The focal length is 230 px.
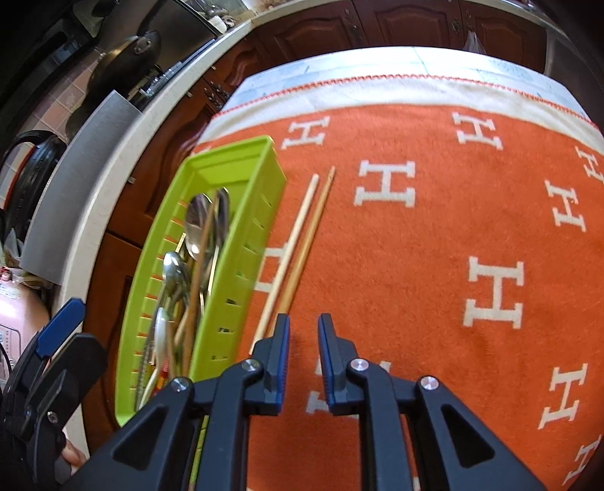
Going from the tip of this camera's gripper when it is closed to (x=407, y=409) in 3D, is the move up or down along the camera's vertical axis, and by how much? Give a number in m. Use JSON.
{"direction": "down", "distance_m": 0.017}

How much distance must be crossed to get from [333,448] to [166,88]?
587mm

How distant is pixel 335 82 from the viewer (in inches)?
9.18

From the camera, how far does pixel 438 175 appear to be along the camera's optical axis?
0.479 ft

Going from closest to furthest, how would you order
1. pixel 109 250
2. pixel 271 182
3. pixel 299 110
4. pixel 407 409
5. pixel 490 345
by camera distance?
pixel 407 409
pixel 490 345
pixel 271 182
pixel 299 110
pixel 109 250

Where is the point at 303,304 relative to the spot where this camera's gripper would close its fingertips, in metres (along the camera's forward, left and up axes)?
(0.027, 0.001, 0.006)

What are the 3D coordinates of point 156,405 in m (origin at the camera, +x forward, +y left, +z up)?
(0.054, 0.049, -0.048)

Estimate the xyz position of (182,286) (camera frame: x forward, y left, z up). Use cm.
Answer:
(18.2, 10.5, -2.3)

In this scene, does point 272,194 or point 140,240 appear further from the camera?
point 140,240

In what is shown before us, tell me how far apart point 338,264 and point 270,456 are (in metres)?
0.153

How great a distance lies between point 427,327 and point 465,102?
230 millimetres

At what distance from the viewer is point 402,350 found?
0.121 metres

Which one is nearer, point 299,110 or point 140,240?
point 299,110

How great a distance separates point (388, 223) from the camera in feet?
0.494

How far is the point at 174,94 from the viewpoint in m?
0.309

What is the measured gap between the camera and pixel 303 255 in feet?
0.541

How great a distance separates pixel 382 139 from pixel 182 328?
24.1 cm

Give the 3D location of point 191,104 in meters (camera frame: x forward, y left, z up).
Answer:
(0.372, 0.239, 0.336)

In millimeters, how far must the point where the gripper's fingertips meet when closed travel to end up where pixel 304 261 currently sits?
51

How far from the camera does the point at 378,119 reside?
0.609ft

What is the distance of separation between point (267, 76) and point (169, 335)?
0.445 metres

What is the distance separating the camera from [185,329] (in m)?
0.164

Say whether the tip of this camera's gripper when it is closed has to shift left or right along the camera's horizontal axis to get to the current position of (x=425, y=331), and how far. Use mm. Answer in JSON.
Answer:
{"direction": "right", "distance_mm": 72}

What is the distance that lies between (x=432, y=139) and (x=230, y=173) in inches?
7.63

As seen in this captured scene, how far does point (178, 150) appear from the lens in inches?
14.69

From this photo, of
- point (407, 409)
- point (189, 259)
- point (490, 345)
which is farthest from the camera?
point (189, 259)

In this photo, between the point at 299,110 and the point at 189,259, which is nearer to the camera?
the point at 189,259
